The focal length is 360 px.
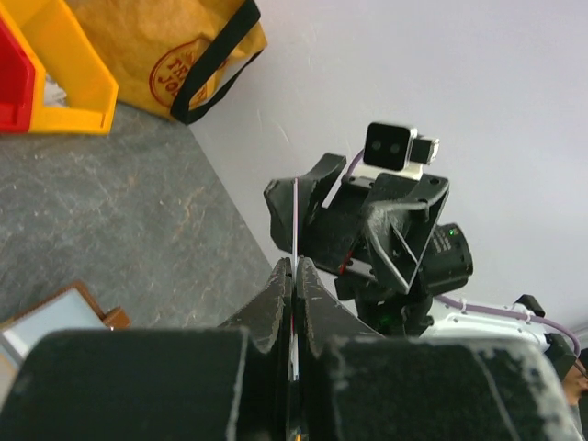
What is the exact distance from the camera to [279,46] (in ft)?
2.418

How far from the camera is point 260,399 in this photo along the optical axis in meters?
0.050

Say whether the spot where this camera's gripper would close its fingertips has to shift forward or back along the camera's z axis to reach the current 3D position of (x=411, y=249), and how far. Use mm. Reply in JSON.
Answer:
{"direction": "forward", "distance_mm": 116}

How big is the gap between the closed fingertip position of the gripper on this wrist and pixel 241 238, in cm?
60.3

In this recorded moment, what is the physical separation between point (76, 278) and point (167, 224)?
18.8 centimetres

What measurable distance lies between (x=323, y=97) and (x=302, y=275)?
679mm

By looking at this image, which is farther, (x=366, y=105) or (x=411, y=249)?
(x=366, y=105)

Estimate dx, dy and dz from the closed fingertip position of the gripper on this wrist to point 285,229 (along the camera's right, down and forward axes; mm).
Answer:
(-8, -14, 109)

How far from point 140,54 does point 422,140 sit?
1.447 feet

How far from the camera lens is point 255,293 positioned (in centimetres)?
68.1

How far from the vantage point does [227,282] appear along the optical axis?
24.28 inches

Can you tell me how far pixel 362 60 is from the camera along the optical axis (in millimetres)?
712

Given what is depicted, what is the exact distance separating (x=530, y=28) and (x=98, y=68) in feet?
2.361

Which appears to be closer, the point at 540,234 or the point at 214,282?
the point at 214,282

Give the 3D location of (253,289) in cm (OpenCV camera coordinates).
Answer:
(-8.8, 12.9, 68.0)

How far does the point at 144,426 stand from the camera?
0.028 metres

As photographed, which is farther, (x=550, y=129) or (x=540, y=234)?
(x=540, y=234)

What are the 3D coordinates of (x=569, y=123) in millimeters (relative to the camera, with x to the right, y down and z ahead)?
(504, -183, 665)

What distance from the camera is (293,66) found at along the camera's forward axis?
0.740m

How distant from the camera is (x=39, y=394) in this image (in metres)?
0.030

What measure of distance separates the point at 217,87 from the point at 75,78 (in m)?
0.259

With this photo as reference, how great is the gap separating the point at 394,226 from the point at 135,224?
38.2 cm

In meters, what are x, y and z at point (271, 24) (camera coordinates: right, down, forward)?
(-0.057, -0.403, 0.731)

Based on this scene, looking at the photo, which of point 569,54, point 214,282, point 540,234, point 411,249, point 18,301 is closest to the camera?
point 411,249

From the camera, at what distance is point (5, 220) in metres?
0.340

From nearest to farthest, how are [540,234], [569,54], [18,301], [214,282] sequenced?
[18,301] < [214,282] < [569,54] < [540,234]

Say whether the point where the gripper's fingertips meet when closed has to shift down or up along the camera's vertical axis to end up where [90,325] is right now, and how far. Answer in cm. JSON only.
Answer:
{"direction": "down", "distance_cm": 7.4}
